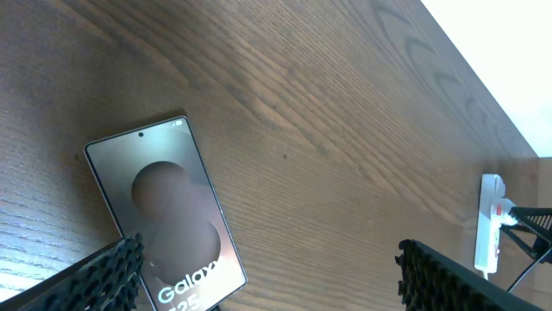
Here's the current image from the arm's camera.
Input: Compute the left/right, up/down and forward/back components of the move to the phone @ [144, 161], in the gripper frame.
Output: left: 0.101 meters, down: 0.025 meters, forward: 0.118 meters
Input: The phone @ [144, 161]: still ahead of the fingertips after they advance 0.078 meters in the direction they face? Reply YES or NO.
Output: YES
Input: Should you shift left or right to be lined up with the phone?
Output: left
